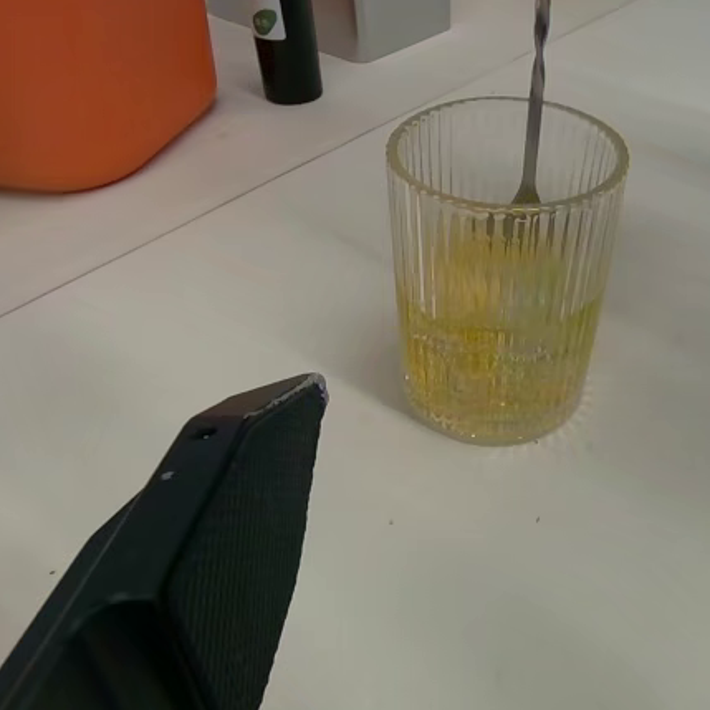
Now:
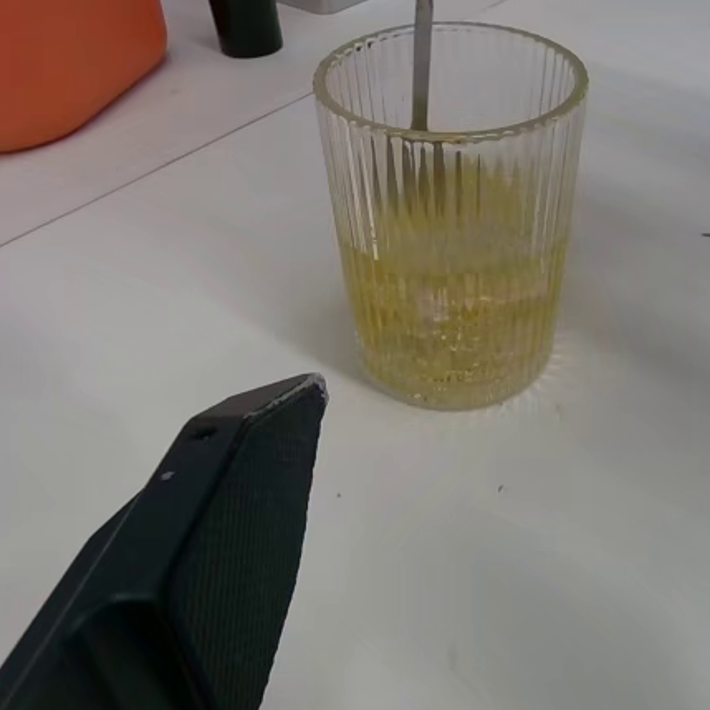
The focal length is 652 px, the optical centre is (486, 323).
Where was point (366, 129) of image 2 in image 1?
[435, 199]
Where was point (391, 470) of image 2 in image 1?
[436, 501]
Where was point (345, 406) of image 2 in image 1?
[391, 440]
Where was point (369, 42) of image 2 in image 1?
[433, 114]
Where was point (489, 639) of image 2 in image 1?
[528, 658]
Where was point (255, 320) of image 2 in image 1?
[307, 357]
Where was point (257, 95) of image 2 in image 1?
[300, 140]
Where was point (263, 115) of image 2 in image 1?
[307, 160]
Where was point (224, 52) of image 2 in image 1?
[268, 98]
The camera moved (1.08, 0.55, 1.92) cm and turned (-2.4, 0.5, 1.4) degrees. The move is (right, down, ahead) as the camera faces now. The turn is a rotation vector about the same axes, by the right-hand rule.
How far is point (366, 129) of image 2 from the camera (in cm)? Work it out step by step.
Same point in image 1: (435, 199)
Lens distortion: small
Corrected for the turn = (435, 199) rotated by (2.4, -0.5, -1.4) degrees = (425, 172)
Parallax in x = 425 - 366 = 59 px
Pixels from centre = 425 - 486 = -61 px
Depth = (focal length × move right - pixels from centre × move ahead) / parallax = (652 × 1.08 - (-61) × 1.92) / 59 = (704.16 - (-117.12)) / 59 = 821.28 / 59 = 13.9 cm
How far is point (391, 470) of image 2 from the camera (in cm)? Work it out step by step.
Same point in image 1: (436, 501)
Lens distortion: small
Corrected for the turn = (436, 501) rotated by (2.4, -0.5, -1.4) degrees = (435, 473)
Parallax in x = 435 - 391 = 44 px
Pixels from centre = 435 - 486 = -51 px
Depth = (focal length × move right - pixels from centre × move ahead) / parallax = (652 × 1.08 - (-51) × 1.92) / 44 = (704.16 - (-97.92)) / 44 = 802.08 / 44 = 18.2 cm
